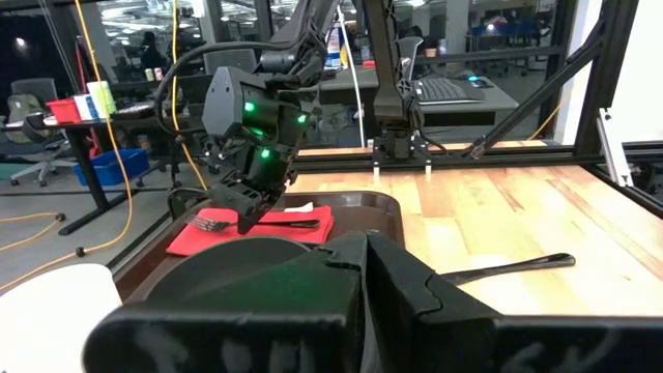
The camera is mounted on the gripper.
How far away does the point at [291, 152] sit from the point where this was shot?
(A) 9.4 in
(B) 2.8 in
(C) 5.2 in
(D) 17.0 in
D
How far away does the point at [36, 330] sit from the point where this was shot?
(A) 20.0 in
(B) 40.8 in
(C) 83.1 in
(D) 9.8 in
D
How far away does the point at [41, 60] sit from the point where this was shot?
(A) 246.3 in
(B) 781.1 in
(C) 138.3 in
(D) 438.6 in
C
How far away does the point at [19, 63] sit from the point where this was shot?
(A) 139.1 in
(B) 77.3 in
A
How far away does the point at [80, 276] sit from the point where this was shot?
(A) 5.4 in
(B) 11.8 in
B
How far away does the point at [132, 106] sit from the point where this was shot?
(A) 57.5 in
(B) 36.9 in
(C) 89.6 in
C
